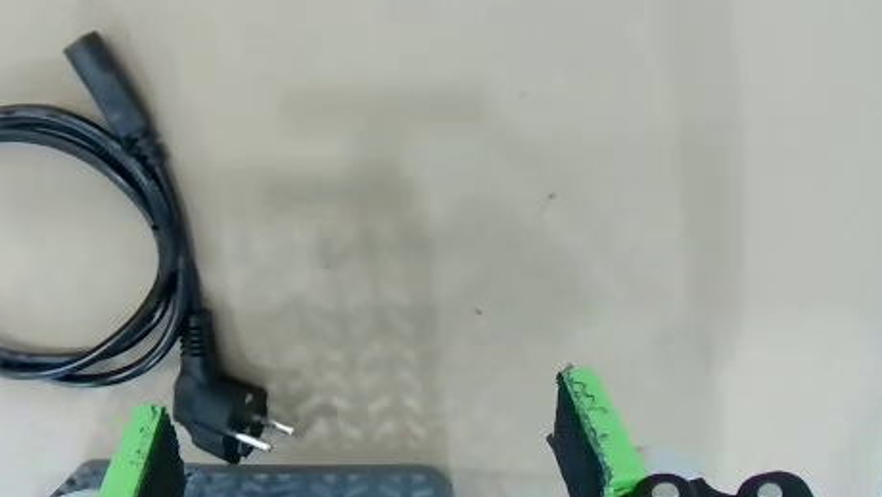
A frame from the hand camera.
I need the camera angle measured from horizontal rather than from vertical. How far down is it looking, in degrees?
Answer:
73 degrees.
